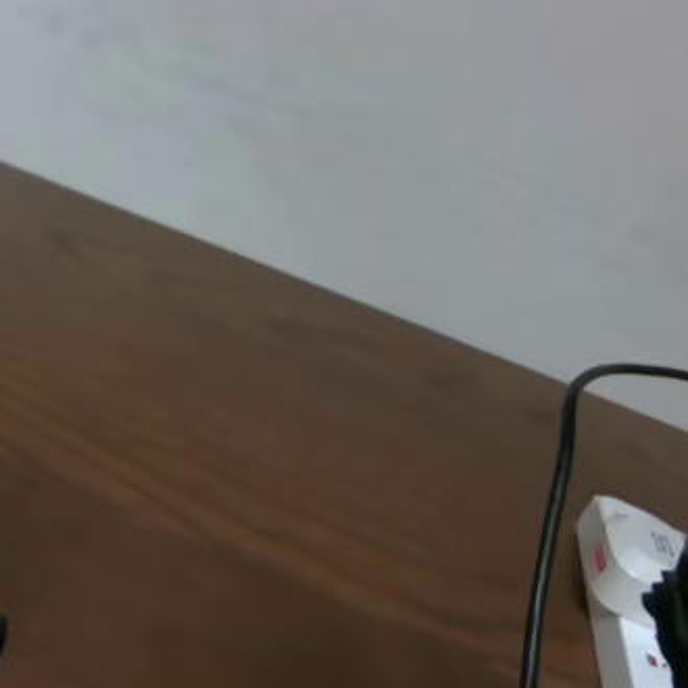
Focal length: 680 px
The straight-line distance between the gripper tips and the white adapter is 11.4 in.
